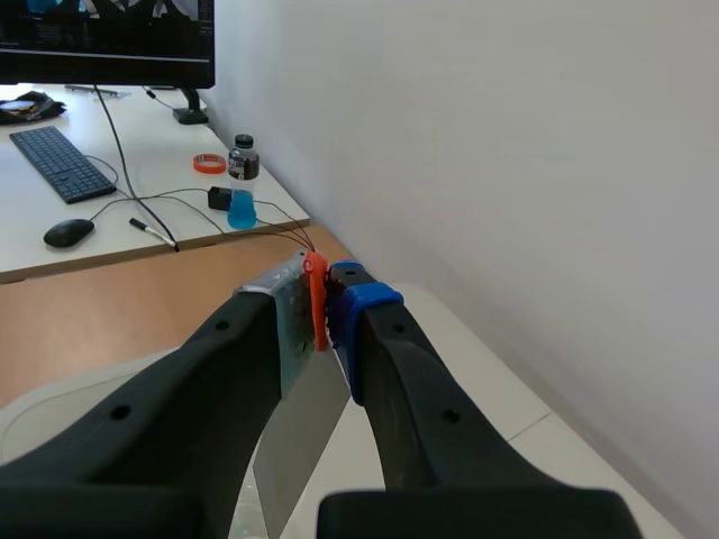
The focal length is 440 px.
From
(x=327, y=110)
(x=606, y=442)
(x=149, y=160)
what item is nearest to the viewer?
(x=606, y=442)

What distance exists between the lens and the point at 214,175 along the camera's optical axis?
1.238 m

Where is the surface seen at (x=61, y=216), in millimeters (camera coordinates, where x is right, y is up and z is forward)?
(-681, 114, 971)

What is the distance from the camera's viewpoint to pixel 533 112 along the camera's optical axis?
0.619m

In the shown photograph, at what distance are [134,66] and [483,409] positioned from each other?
4.086 ft

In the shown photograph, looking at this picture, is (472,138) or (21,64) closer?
(472,138)

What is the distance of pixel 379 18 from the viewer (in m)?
0.816

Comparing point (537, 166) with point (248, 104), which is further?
point (248, 104)

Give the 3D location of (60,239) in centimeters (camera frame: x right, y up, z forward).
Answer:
(-62.6, 5.6, 88.9)

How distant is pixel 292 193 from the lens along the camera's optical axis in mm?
1248

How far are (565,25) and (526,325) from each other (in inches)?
17.00

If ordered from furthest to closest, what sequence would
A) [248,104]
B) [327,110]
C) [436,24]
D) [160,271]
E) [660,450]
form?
[248,104]
[327,110]
[160,271]
[436,24]
[660,450]

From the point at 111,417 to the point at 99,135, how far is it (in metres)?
1.501

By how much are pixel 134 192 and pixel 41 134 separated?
39.2 cm

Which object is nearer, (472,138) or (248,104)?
(472,138)

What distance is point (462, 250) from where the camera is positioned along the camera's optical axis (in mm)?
784

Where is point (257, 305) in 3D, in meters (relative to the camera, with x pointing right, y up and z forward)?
(-0.024, -0.009, 0.097)

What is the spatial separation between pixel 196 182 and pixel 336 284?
46.92 inches

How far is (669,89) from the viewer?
19.13 inches

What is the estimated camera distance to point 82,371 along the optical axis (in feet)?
2.287

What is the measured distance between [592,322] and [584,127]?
0.267 m

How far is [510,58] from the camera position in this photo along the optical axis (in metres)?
0.627

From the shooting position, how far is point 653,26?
19.13 inches
